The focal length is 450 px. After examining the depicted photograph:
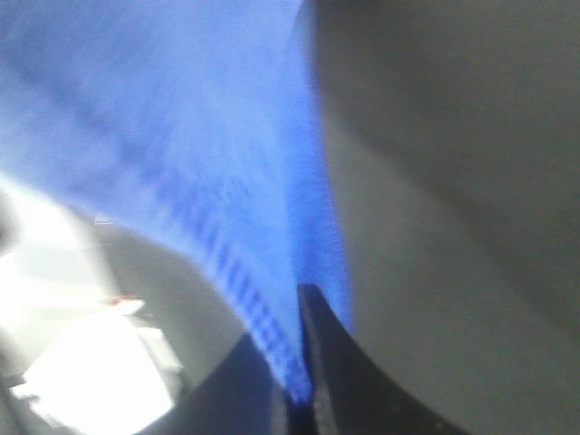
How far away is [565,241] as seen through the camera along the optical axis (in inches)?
12.02

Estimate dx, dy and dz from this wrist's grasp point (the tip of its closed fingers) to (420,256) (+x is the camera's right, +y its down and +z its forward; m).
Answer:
(0.096, 0.009, 0.214)

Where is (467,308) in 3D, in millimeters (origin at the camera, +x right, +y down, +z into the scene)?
(124, 75, 321)

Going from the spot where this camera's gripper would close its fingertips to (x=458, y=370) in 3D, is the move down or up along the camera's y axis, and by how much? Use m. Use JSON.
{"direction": "down", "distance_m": 0.085}

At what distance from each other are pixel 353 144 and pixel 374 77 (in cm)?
5.2

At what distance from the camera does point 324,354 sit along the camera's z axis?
84mm

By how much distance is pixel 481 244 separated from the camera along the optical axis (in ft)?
1.063

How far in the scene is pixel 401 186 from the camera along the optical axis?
34.0 centimetres

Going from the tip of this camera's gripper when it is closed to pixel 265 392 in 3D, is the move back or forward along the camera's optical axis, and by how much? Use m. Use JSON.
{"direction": "back", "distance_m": 0.049}

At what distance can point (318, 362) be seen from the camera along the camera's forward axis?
0.083m

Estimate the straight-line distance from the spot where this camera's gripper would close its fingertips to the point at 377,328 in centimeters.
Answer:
23.2

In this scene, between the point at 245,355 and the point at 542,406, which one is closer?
the point at 245,355

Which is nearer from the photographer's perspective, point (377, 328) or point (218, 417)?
point (218, 417)

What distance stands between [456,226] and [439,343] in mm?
84

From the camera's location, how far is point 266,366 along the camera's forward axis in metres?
0.080

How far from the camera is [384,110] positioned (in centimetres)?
32.2

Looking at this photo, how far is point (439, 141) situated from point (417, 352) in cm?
15.0

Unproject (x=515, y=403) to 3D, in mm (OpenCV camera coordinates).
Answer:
(150, 134, 305)

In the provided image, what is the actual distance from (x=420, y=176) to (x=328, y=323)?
254mm

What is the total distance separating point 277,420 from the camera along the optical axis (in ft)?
0.214

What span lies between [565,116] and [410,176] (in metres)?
0.102

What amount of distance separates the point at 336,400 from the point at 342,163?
292 mm

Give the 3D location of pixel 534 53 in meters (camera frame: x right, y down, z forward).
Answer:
(0.147, -0.090, 0.276)

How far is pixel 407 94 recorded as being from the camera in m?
0.312
